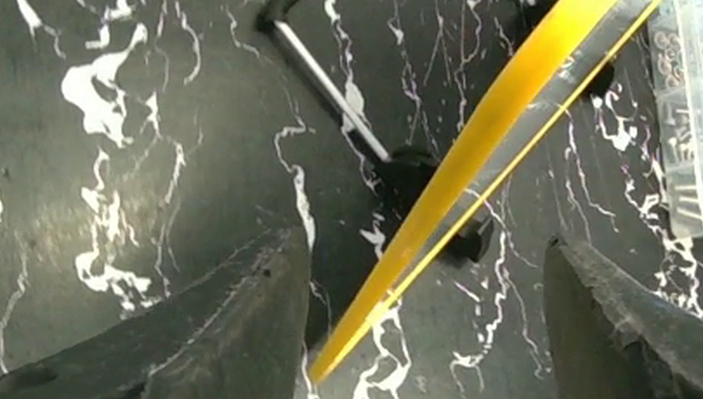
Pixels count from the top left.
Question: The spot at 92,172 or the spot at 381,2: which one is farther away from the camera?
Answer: The spot at 381,2 is the more distant one.

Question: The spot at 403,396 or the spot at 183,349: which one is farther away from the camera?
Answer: The spot at 403,396 is the more distant one.

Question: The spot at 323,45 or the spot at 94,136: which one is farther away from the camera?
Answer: The spot at 323,45 is the more distant one.

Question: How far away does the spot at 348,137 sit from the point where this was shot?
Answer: Around 0.394 m.

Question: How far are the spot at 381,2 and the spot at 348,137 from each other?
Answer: They're about 0.083 m apart.

